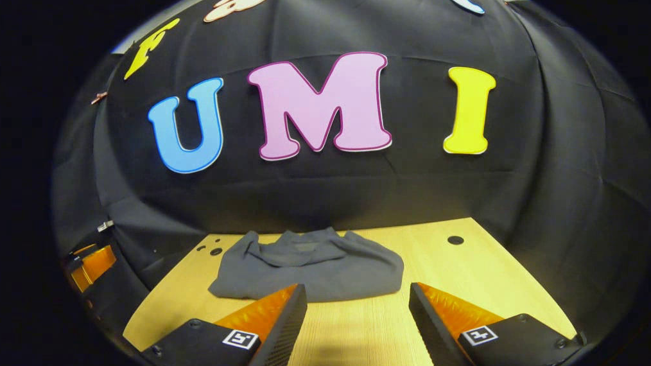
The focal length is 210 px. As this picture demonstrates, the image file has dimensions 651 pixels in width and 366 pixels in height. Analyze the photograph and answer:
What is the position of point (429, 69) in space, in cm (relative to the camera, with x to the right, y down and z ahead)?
(25.8, -35.5, 42.0)

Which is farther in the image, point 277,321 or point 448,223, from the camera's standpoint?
point 448,223

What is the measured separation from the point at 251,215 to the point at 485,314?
0.737m

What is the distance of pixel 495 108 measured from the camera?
1.388 feet

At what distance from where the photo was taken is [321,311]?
369 mm

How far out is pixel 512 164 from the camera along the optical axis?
49.2cm

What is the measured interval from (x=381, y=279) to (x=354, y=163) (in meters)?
0.354

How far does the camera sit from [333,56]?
43.3 centimetres

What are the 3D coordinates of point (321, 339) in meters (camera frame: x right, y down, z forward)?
(-0.020, 0.340, 0.289)

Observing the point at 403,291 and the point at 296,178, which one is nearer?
the point at 403,291

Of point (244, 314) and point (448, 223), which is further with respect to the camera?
point (448, 223)

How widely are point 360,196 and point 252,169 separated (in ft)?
1.121

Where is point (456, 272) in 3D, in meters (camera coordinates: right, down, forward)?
(0.327, 0.255, 0.398)

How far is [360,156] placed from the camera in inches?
21.70

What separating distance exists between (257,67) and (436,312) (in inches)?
24.52

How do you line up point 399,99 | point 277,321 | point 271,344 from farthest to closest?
point 399,99 → point 277,321 → point 271,344

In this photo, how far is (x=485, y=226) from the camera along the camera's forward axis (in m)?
0.610

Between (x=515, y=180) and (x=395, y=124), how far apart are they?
1.710ft

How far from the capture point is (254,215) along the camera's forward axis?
27.78 inches

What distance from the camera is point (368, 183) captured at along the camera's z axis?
1.958ft

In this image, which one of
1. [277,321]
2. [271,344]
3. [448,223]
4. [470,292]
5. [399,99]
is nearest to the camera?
[271,344]

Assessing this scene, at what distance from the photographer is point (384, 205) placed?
0.636 meters

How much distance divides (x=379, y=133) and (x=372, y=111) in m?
0.070
